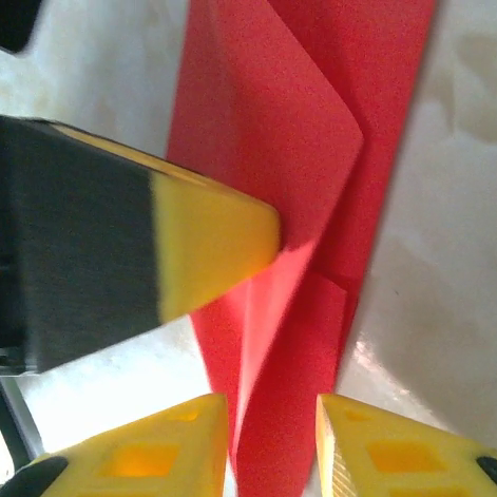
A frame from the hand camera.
How far is the fingertip position from the red paper at 285,81?

About 3.6 in

